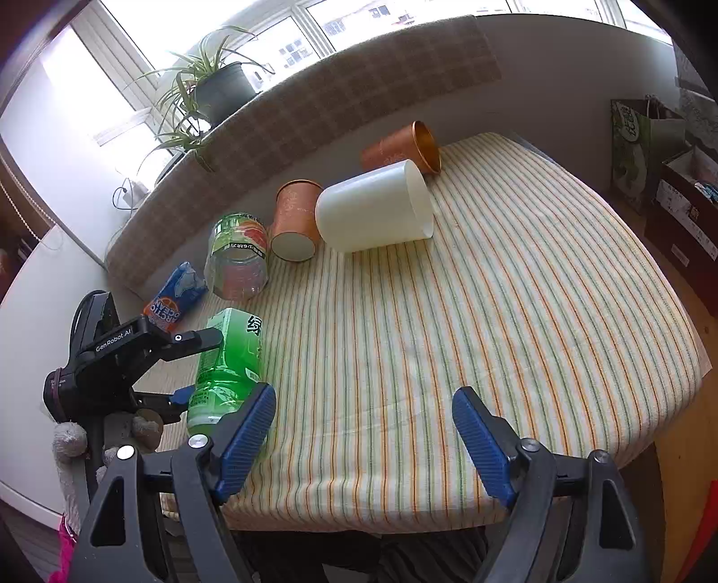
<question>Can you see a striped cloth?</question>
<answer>Yes</answer>
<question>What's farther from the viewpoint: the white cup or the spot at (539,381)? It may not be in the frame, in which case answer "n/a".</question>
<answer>The white cup is more distant.</answer>
